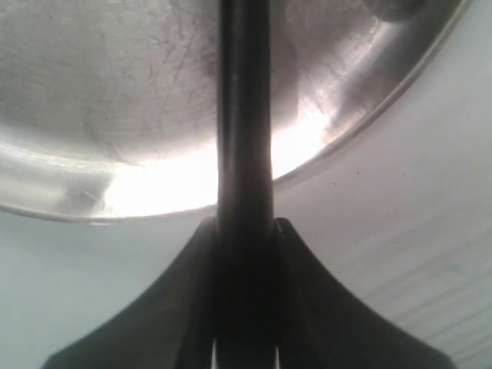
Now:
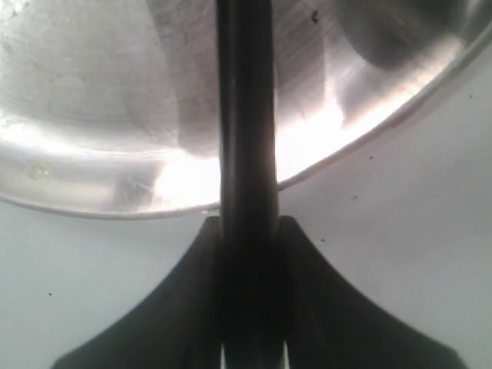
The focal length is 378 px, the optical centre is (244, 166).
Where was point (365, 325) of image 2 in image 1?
on the gripper
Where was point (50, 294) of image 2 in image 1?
out of view
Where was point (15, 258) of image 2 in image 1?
out of view
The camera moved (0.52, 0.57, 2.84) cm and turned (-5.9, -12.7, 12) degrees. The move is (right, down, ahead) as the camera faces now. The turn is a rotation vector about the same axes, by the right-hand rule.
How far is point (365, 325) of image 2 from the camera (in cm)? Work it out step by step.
Match in image 1: it moves with the camera, so can't triangulate
Depth by eye ≈ 6.7 cm
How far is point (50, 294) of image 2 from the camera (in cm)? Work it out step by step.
Match in image 1: out of view, so can't triangulate
Depth by eye ≈ 17.7 cm
